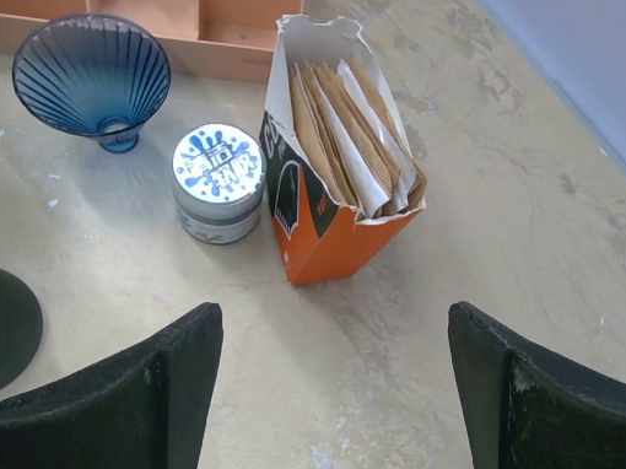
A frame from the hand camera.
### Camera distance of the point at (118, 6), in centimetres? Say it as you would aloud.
forty-one centimetres

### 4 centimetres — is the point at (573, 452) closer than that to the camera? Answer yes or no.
no

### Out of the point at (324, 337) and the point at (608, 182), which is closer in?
the point at (324, 337)

